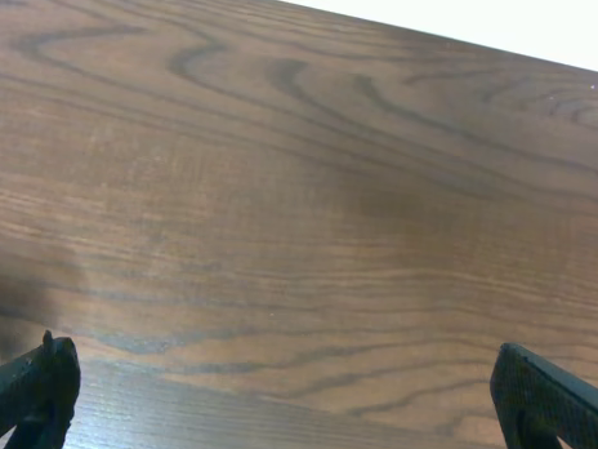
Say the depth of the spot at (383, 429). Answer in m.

0.311

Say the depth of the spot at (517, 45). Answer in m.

0.412

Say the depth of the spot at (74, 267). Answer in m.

0.315

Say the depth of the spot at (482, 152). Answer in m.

0.383

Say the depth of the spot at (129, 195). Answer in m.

0.335

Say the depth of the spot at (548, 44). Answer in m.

0.405

